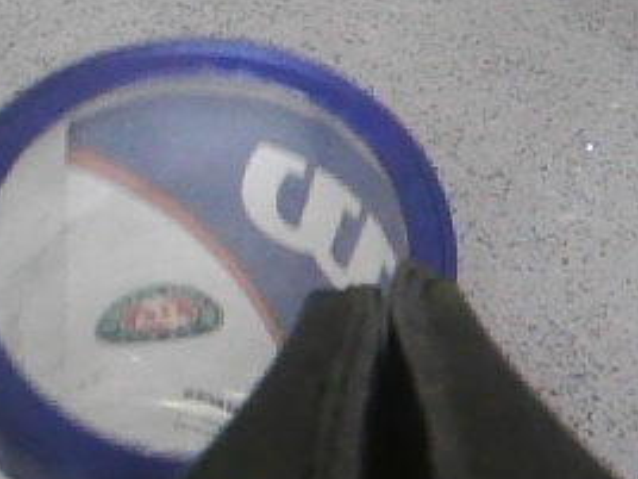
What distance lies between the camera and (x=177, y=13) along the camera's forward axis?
0.46m

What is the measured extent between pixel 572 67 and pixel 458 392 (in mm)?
402

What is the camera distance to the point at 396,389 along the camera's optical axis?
0.11 metres

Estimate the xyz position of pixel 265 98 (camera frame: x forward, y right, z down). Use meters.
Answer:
(0.201, -0.009, -0.024)

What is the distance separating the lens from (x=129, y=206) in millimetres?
227

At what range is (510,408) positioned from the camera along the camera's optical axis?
0.306ft

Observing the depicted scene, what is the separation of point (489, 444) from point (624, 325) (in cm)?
35.0

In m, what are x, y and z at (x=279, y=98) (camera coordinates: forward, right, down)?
(0.200, -0.007, -0.024)

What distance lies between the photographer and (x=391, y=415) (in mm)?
110

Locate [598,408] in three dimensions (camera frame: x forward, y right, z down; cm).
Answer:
(40.6, 9.6, 5.7)

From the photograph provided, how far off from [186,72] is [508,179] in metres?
0.27

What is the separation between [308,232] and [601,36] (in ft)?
0.98

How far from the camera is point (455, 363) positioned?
0.10 meters

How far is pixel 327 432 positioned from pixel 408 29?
0.40m

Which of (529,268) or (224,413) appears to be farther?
(529,268)

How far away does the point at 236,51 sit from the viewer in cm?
19.1

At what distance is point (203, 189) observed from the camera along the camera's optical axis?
227 mm

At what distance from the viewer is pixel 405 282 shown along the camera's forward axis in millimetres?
122

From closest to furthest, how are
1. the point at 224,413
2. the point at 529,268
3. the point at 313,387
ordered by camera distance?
1. the point at 313,387
2. the point at 224,413
3. the point at 529,268

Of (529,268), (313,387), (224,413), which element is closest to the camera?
(313,387)

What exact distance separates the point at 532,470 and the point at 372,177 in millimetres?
118

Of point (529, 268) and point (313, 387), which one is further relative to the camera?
point (529, 268)
